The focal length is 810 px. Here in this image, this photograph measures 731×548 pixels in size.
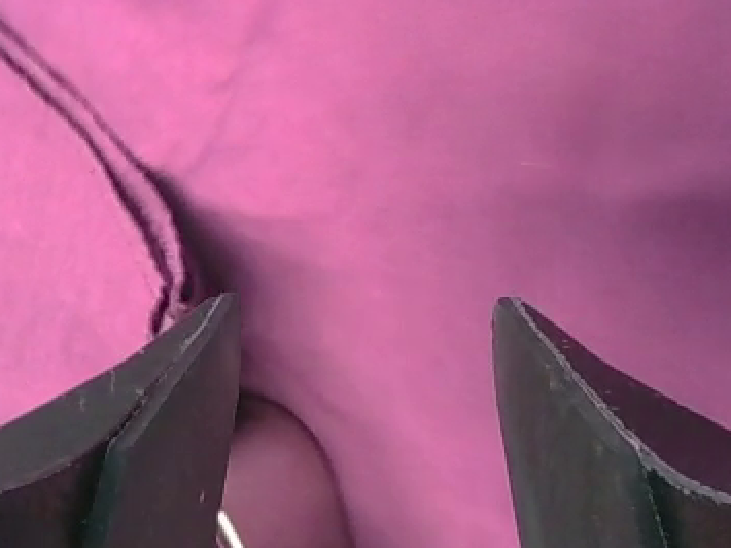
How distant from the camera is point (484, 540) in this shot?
0.740 feet

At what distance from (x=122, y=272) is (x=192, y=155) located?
4.2 cm

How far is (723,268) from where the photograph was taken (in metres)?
0.156

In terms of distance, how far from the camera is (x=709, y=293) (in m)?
0.160

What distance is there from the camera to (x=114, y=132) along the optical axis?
0.265 metres

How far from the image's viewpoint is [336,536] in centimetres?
25.2

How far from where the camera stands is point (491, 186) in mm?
182

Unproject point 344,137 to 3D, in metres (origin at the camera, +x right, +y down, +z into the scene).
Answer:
(-0.005, -0.035, 0.203)

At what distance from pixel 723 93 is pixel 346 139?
9.1 cm

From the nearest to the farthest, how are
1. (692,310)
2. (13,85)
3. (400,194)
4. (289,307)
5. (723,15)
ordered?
(723,15) < (692,310) < (400,194) < (289,307) < (13,85)

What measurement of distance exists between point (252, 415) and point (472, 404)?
7.9 cm

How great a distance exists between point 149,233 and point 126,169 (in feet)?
0.090

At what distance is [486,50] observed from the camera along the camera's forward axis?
170 millimetres

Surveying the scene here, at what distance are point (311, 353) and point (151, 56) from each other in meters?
0.100

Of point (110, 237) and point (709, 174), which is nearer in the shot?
point (709, 174)

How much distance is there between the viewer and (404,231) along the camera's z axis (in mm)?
203

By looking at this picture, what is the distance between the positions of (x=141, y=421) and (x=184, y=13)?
16.2 centimetres

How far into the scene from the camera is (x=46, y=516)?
64 millimetres

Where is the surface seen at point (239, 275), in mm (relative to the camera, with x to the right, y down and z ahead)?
(-38, 0, 250)

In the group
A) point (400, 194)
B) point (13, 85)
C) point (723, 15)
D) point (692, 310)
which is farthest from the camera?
point (13, 85)

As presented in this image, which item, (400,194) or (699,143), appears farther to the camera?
(400,194)

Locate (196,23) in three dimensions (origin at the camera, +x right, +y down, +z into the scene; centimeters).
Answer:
(-4.7, -6.9, 22.1)
